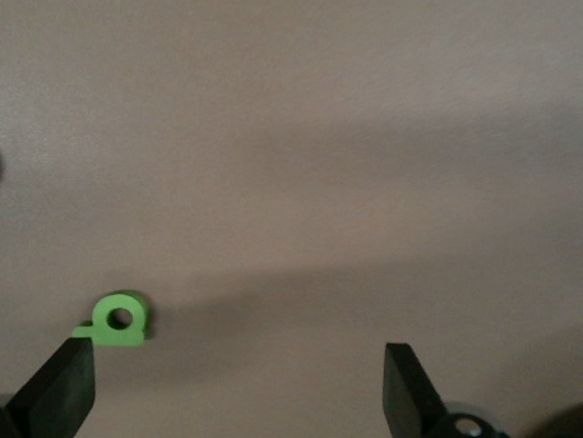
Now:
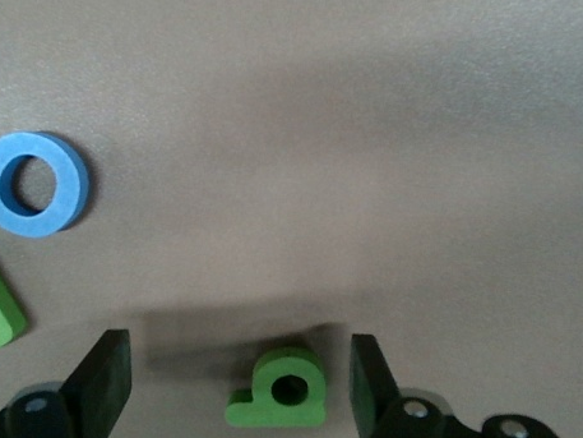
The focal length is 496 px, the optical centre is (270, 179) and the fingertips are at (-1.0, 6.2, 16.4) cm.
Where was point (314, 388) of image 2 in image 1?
[137, 318]
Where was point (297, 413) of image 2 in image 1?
[123, 335]
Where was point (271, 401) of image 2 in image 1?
[105, 326]
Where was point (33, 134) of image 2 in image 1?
out of view
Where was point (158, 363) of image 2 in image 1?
[34, 298]
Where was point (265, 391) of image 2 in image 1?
[101, 318]
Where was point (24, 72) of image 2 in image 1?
out of view
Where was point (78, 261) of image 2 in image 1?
out of view
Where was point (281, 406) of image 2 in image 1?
[112, 330]
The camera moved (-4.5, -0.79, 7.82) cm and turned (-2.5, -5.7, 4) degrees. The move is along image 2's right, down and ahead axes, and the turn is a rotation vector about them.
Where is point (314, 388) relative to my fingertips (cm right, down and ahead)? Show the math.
Same point in image 1: (137, 318)
Lens distortion: small
Without the rotation = (137, 318) rotated by (2.5, 5.7, -4) degrees = (199, 299)
Shift in x = 199 - 314 = -115 px
Pixels from centre = 199 - 270 = -71 px
Depth = (focal length * move right - pixels from centre * move ahead) / shift = (496 * (-4.5) - (-71) * 7.82) / (-115) = (-2232 - (-555.22)) / (-115) = -1676.78 / (-115) = 14.6 cm
Right of the camera = (x - centre x) * depth / focal length = (314 - 270) * 14.6 / 496 = 1.3 cm
Down from the camera = (y - centre y) * depth / focal length = (388 - 179) * 14.6 / 496 = 6.2 cm
From the fingertips = (right, down, depth) - fingertips = (1.3, 6.2, 14.6) - (-1.0, 6.2, 16.4) = (2.3, 0.0, -1.8) cm
If I closed now, would that point be between the fingertips? maybe
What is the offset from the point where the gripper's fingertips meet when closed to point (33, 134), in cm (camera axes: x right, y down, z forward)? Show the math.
Same point in image 1: out of view, so can't triangulate
Depth by eye: about 14.7 cm
Right of the camera = (x - centre x) * depth / focal length = (33 - 270) * 14.7 / 496 = -7.0 cm
Down from the camera = (y - centre y) * depth / focal length = (134 - 179) * 14.7 / 496 = -1.3 cm
From the fingertips = (right, down, depth) - fingertips = (-7.0, -1.3, 14.7) - (-1.0, 6.2, 16.4) = (-6.0, -7.5, -1.7) cm
If I closed now, would that point be between the fingertips? no
